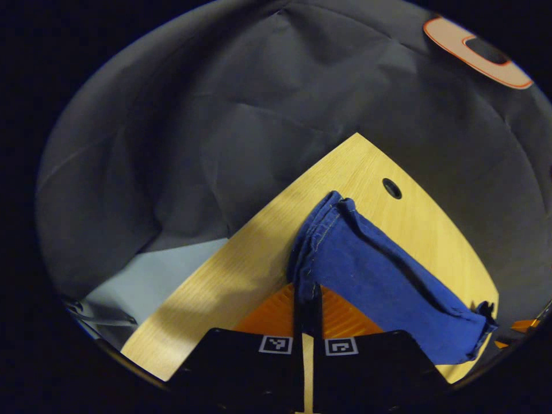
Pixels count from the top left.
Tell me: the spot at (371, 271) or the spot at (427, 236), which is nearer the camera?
The spot at (371, 271).
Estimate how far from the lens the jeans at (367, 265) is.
0.188 metres.
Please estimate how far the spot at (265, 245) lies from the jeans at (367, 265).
0.122 metres.
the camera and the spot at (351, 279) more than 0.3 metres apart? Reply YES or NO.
NO.
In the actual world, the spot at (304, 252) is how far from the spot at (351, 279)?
0.063 metres.
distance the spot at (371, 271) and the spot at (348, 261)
0.035 metres.
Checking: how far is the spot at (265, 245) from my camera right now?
0.179 metres.
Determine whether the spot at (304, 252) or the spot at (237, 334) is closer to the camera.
The spot at (237, 334).
